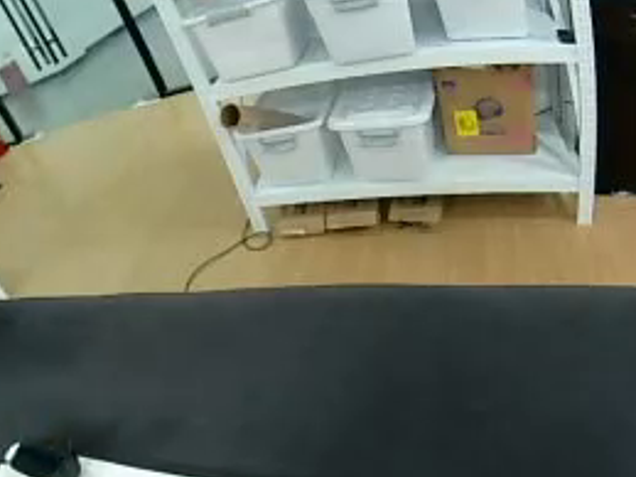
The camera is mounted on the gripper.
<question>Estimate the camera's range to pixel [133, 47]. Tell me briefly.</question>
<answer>The range from the camera to pixel [133, 47] is 3.48 metres.</answer>
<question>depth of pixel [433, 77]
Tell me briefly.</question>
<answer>The camera sees pixel [433, 77] at a depth of 1.62 metres.</answer>
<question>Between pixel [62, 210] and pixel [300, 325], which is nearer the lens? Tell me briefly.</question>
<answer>For pixel [300, 325] versus pixel [62, 210], closer to the camera is pixel [300, 325].</answer>
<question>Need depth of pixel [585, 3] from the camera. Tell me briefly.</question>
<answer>The distance from the camera to pixel [585, 3] is 1.16 metres.</answer>
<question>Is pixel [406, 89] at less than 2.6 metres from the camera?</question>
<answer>yes</answer>
